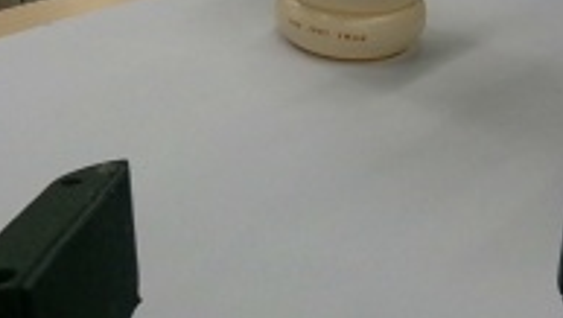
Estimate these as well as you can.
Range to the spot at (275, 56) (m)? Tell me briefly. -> Measured from the camera, the spot at (275, 56) is 0.416 m away.
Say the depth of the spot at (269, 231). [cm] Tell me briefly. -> From the viewpoint of this photo, the spot at (269, 231) is 27.9 cm away.
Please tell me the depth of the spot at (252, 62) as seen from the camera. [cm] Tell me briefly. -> In this image, the depth of the spot at (252, 62) is roughly 40.8 cm.
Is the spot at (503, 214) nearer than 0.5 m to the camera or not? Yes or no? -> yes
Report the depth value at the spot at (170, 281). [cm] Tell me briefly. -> The distance between the lens and the spot at (170, 281) is 25.4 cm.
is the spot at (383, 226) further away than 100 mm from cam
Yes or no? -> yes
